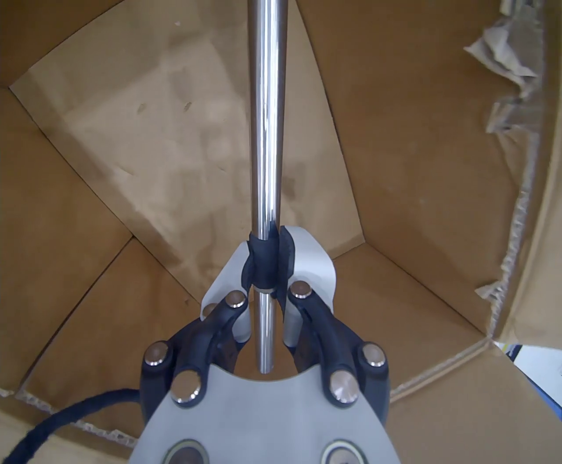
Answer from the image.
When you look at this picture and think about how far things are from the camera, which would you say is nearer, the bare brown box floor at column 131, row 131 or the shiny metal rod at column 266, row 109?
The shiny metal rod is closer.
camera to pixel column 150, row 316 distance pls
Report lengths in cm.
17.5 centimeters from the camera.
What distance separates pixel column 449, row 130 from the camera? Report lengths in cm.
It's roughly 9.3 centimeters from the lens.
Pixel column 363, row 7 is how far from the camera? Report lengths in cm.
Somewhere near 9.7 centimeters.
